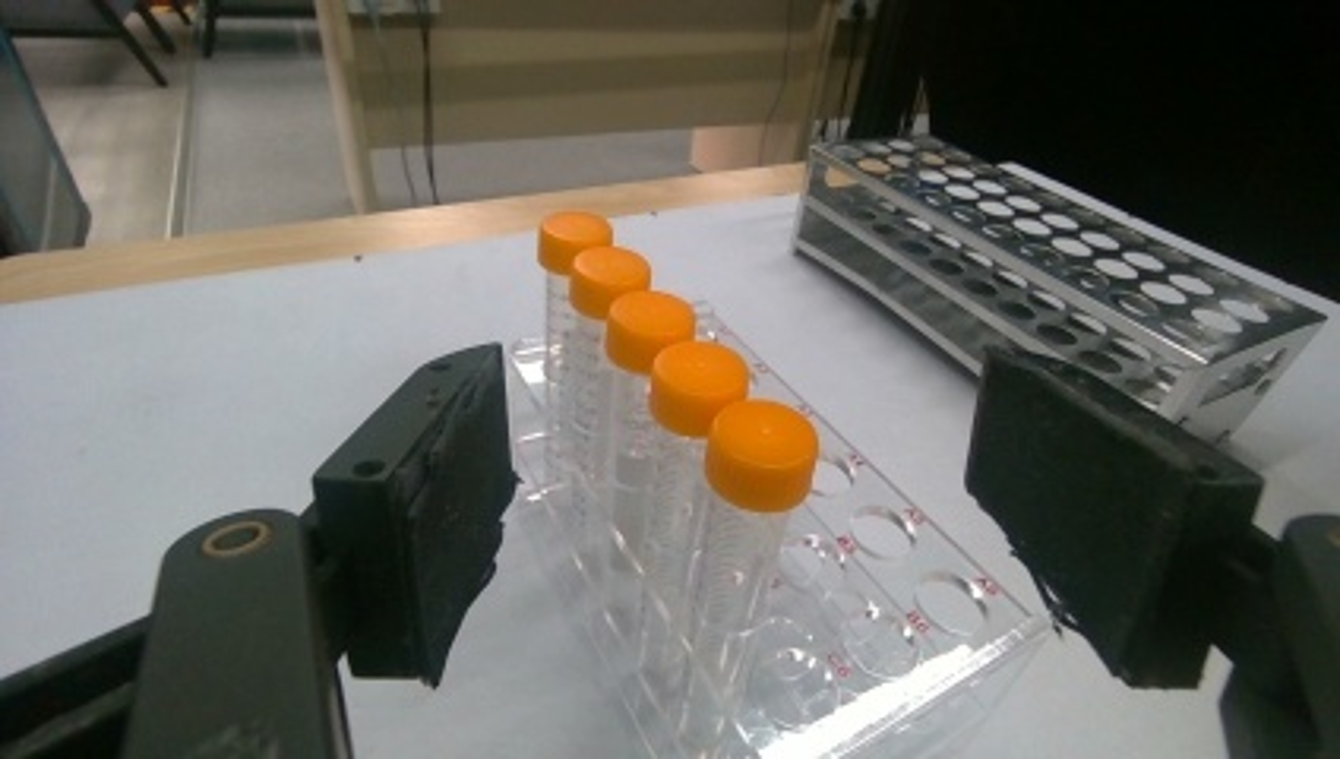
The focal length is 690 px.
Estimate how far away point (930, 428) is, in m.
0.33
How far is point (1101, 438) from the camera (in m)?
0.08
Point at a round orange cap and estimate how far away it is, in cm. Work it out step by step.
Position in the image: (700, 371)
Opposite edges: (657, 420), (728, 349)
Size in pixels = √((728 − 657)² + (420 − 349)²) = 100 px
Actual size ≈ 2.2 cm
Depth = focal length × actual size / size in pixels = 690 × 2.2 / 100 = 15.2 cm
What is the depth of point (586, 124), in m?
1.61
